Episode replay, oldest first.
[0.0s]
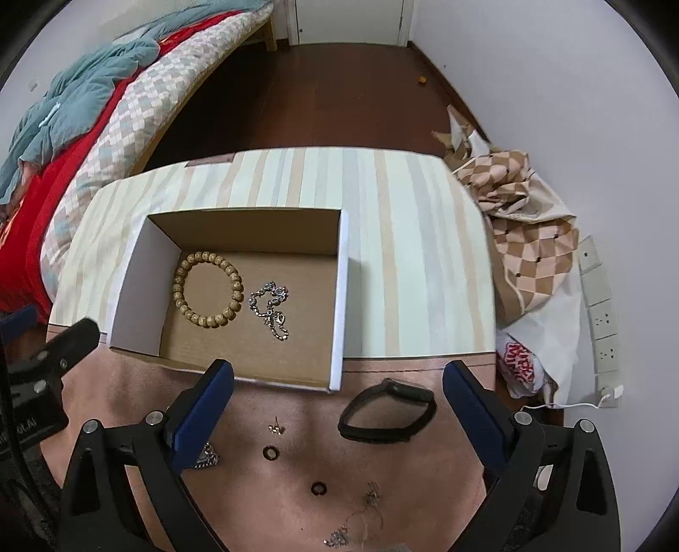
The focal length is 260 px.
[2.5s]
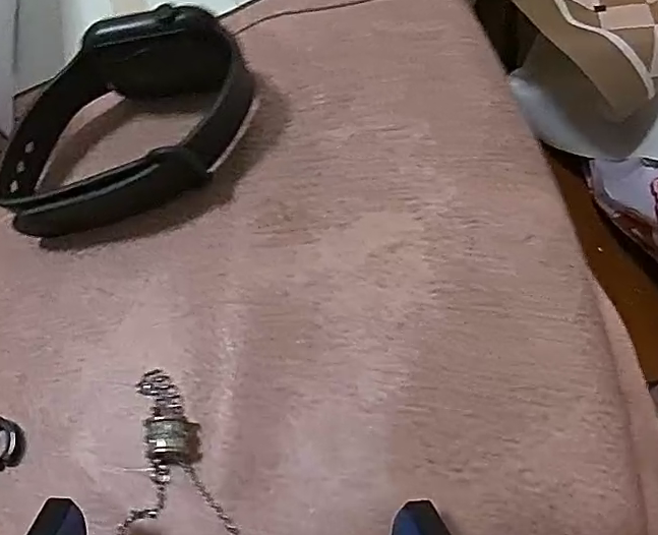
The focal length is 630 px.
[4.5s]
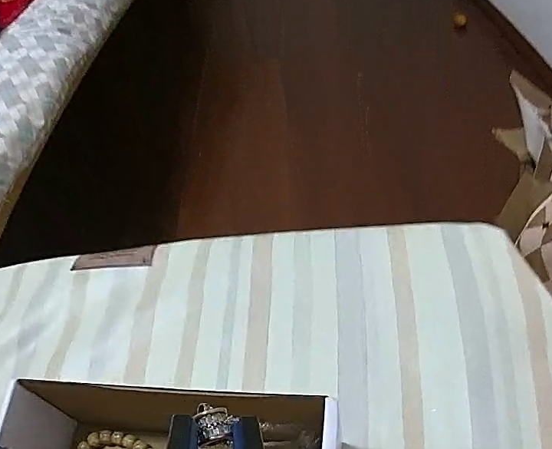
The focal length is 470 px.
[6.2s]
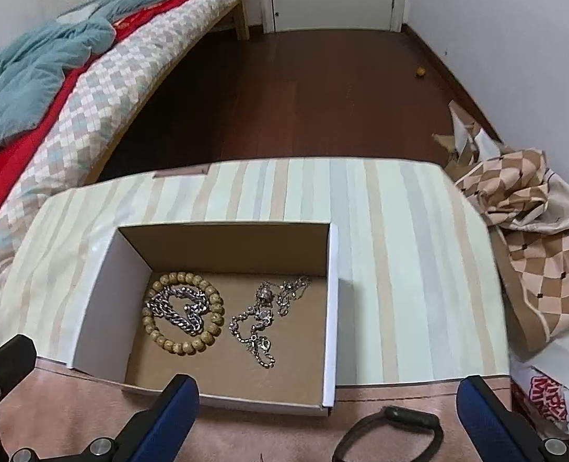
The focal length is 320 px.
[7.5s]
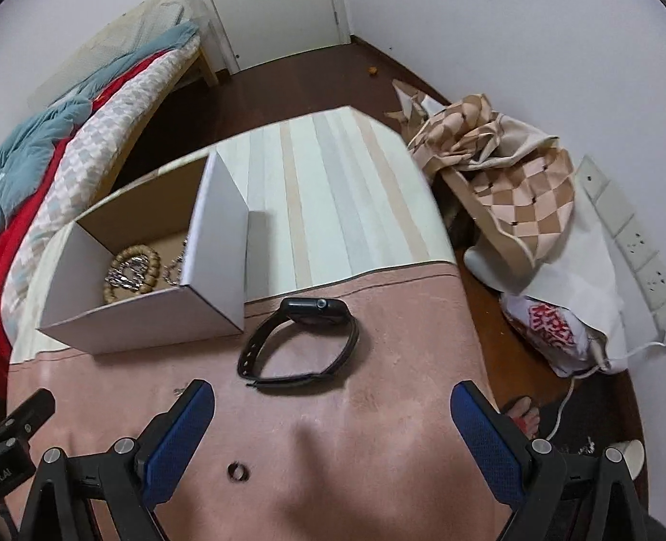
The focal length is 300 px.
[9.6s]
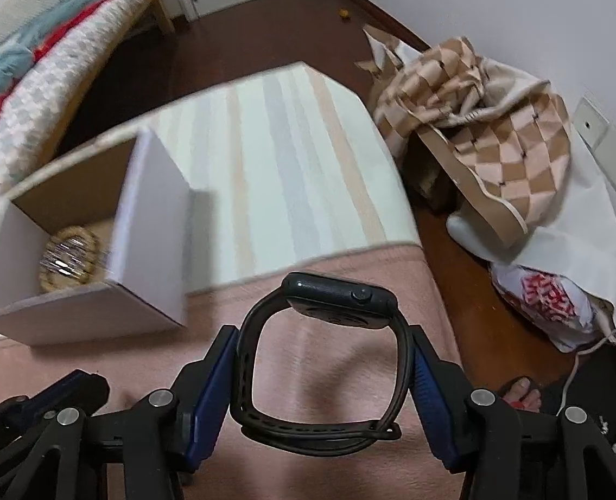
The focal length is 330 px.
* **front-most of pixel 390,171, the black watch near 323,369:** the black watch near 323,369
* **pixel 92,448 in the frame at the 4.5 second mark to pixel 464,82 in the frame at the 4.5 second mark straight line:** 125 cm
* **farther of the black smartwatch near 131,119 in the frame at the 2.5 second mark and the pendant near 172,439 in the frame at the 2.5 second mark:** the black smartwatch
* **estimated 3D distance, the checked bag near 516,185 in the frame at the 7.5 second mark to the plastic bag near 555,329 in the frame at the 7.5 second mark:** 30 cm
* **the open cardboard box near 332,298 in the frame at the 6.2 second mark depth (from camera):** 18 cm
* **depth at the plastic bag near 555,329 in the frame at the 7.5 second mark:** 39 cm
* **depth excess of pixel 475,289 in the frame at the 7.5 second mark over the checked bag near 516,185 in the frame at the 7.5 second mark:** 11 cm
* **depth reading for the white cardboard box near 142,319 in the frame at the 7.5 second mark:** 15 cm
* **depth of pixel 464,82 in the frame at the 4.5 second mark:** 119 cm
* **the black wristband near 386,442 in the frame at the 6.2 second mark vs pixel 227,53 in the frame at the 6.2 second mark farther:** pixel 227,53 in the frame at the 6.2 second mark
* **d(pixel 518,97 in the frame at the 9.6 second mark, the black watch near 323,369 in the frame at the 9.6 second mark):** 57 cm
